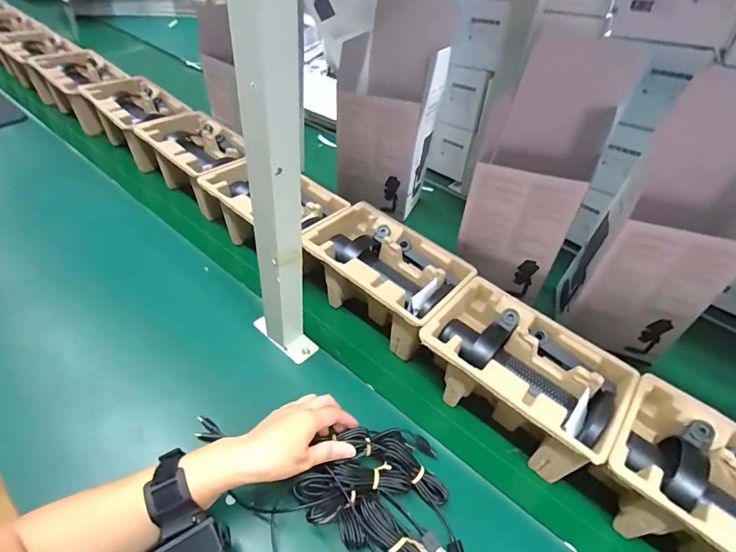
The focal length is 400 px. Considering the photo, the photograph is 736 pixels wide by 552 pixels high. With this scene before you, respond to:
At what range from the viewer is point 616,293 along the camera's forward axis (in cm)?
56.0

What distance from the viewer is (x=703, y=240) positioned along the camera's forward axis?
47.8 centimetres

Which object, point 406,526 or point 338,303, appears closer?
point 406,526

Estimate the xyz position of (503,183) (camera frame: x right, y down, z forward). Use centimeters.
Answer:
(18.7, -12.8, 55.8)

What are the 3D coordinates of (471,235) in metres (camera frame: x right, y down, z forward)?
(0.158, -0.063, 0.620)

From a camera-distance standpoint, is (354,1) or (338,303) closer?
(338,303)

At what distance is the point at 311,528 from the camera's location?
0.419 metres

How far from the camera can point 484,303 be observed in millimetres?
559

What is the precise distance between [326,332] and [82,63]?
3.066ft

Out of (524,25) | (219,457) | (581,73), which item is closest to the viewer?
(219,457)

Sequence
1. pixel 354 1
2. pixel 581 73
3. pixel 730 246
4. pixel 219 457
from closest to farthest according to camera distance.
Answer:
pixel 219 457 → pixel 730 246 → pixel 581 73 → pixel 354 1

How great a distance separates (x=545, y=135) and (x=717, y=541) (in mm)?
526

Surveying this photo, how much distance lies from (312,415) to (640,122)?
0.666 meters

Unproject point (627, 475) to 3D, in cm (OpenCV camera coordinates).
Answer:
(25.0, 19.3, 38.9)

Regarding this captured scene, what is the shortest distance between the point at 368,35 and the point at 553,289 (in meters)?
0.547

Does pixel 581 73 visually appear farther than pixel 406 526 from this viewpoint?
Yes

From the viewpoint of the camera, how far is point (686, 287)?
1.702ft

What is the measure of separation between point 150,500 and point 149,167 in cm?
70.0

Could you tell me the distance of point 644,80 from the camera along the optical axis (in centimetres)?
60.5

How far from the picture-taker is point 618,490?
46.7 cm

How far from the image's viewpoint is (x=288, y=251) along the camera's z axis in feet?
1.514

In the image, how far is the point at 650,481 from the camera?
15.13 inches

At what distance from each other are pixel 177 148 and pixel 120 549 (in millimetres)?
618
